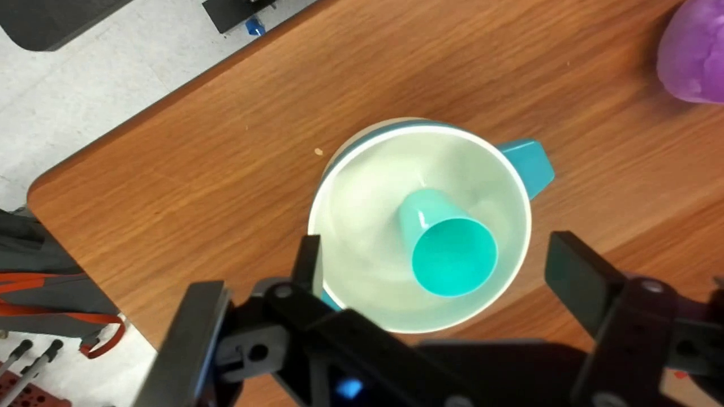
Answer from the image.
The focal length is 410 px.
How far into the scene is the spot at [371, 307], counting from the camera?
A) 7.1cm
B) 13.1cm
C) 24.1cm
C)
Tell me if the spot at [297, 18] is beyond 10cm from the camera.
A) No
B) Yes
B)
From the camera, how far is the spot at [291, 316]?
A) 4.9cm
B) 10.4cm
B)
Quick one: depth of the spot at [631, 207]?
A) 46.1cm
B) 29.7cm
B)
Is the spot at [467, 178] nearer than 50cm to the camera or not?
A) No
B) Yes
B)
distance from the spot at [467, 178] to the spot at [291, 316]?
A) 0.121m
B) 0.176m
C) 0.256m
B)
